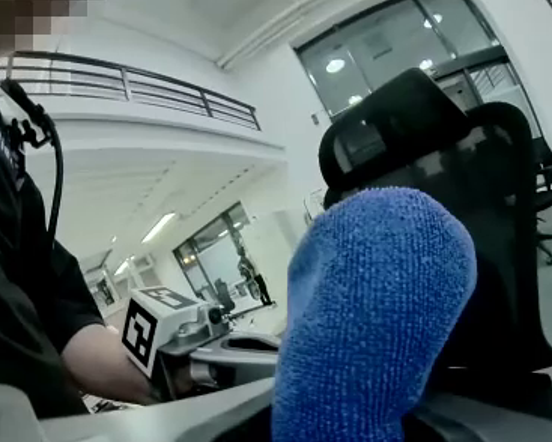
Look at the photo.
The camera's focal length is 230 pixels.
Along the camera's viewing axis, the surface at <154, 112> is 6.8 ft out.
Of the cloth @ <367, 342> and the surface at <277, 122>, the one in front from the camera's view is the cloth @ <367, 342>.
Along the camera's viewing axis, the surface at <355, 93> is 12.0 ft out.
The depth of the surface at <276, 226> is 13.2 ft.
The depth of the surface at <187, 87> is 10.0 ft.
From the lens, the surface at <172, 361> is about 0.6 ft away.
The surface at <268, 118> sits 13.8 ft from the camera.
